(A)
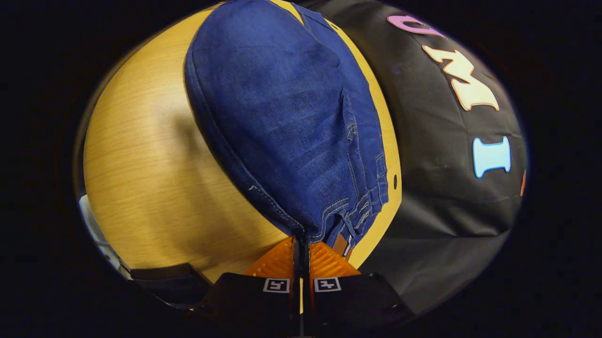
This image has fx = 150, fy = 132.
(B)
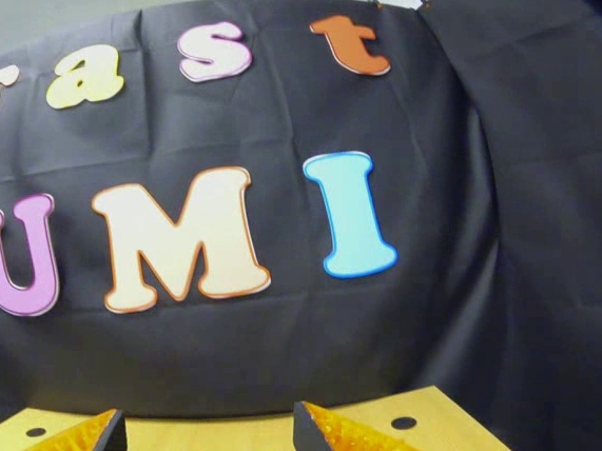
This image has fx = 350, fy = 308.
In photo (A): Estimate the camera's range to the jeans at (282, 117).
Approx. 13.4 cm.
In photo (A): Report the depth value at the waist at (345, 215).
Approx. 17.9 cm.
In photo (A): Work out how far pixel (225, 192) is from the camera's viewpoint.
Approx. 9.7 cm.
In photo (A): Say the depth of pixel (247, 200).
Approx. 10.9 cm.
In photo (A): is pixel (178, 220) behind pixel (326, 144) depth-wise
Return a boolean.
False
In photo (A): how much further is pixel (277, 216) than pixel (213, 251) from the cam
Approx. 4.0 cm.
